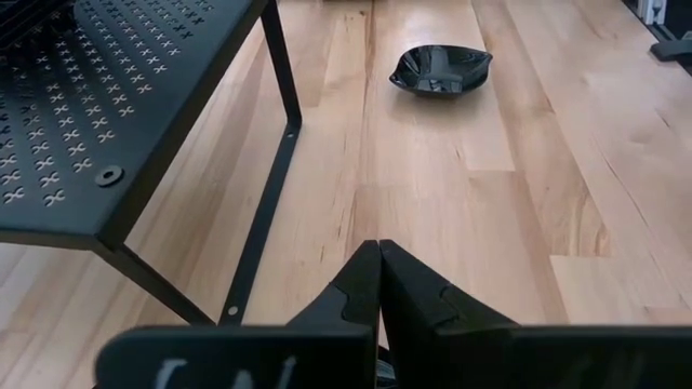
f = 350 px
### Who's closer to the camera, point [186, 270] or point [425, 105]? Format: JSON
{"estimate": "point [186, 270]"}

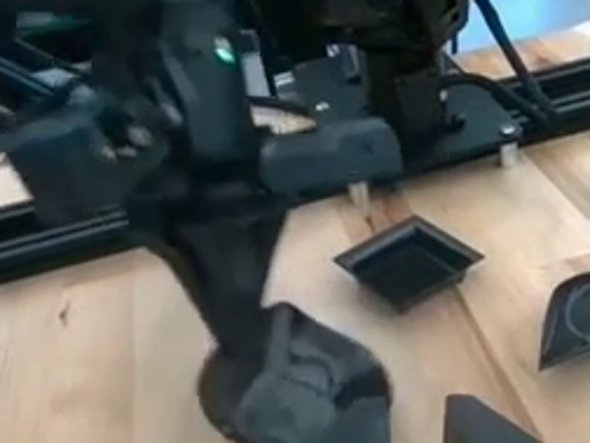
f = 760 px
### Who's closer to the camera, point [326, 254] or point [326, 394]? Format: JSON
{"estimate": "point [326, 394]"}

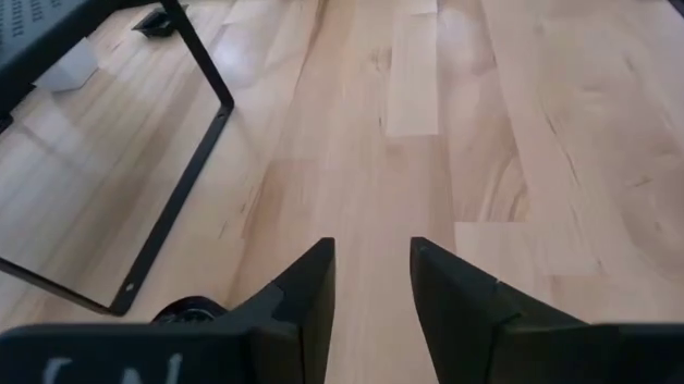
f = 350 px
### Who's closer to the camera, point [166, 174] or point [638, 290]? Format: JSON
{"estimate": "point [638, 290]"}

